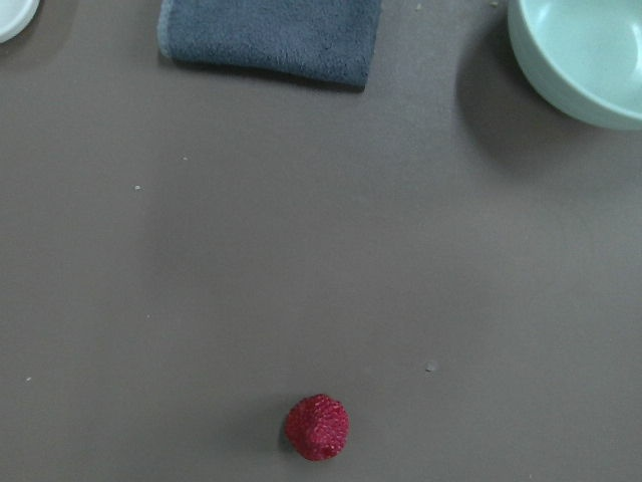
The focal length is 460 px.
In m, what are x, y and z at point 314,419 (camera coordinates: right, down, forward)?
(-0.003, 0.087, 0.224)

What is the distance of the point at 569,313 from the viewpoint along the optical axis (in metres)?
0.26

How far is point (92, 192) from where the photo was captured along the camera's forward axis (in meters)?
0.27

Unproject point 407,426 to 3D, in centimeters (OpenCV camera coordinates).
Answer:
(4.7, 10.2, 25.2)

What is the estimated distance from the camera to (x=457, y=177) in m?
0.27

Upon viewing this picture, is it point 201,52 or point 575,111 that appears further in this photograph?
point 201,52

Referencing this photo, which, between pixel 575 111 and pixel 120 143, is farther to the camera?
pixel 120 143

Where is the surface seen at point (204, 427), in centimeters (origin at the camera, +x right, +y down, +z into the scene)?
(-6.4, 10.2, 25.1)

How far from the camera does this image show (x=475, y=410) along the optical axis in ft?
0.83

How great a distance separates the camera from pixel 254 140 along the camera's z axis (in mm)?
268

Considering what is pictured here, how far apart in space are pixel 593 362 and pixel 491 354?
5.7 centimetres

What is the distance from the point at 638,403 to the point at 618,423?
1.6 cm

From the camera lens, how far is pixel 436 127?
0.886 feet

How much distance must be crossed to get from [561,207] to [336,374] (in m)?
0.16

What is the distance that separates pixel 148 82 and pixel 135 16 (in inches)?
1.68

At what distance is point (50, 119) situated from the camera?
269 millimetres

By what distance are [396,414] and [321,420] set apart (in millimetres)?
51

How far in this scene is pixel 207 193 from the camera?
265 mm

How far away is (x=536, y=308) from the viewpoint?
25.9 cm

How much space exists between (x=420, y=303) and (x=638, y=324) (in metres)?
0.12
